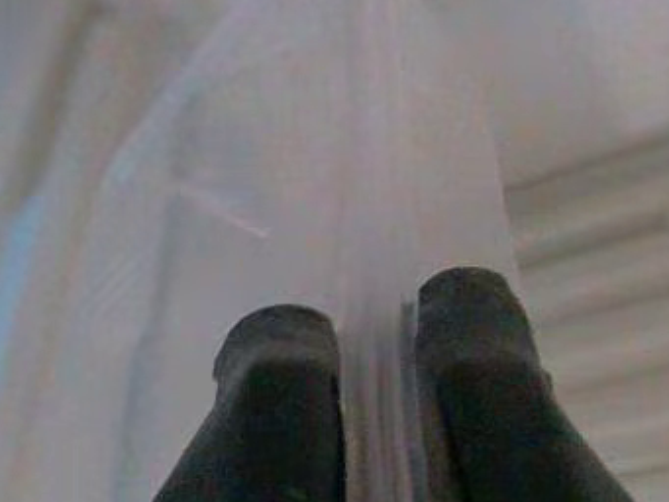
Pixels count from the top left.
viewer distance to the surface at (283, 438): 6.6cm
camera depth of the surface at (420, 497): 7.3cm
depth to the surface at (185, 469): 6.6cm
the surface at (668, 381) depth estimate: 30.9cm
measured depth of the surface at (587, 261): 35.4cm
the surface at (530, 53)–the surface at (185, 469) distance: 29.3cm
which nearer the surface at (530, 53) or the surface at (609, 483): The surface at (609, 483)
